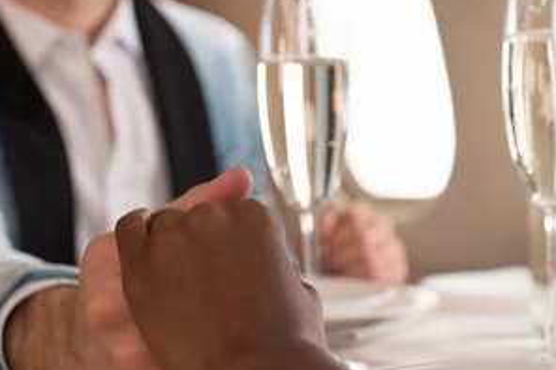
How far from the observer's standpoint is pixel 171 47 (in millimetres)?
1957

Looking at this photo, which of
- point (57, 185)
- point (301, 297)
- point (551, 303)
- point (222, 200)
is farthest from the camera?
point (57, 185)

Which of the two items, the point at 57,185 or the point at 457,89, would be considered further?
the point at 457,89

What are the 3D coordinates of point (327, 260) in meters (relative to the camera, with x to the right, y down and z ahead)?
(0.06, 0.09, 1.47)

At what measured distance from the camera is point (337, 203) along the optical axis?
9.09 ft

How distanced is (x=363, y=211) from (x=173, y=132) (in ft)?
1.66

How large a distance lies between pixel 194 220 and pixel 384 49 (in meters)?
2.10

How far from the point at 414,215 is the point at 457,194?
6.3 inches

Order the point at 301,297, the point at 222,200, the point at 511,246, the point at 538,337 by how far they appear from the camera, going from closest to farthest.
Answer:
the point at 301,297 < the point at 222,200 < the point at 538,337 < the point at 511,246

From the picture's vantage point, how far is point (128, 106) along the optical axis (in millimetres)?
1913

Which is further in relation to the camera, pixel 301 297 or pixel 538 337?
pixel 538 337

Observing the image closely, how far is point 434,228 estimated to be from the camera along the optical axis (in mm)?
2428

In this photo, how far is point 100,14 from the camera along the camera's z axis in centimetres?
198

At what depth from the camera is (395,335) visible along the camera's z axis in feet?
3.46

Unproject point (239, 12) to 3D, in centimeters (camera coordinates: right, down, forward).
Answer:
(-9, -40, 279)

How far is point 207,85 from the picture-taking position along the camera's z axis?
1985 millimetres

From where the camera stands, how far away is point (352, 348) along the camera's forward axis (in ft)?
3.24

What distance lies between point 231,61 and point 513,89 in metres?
1.26

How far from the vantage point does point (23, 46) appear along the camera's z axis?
182 centimetres

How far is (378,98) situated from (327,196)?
5.72 feet

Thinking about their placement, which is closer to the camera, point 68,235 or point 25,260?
point 25,260

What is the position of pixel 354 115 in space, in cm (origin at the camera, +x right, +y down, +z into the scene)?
(18, -16, 283)
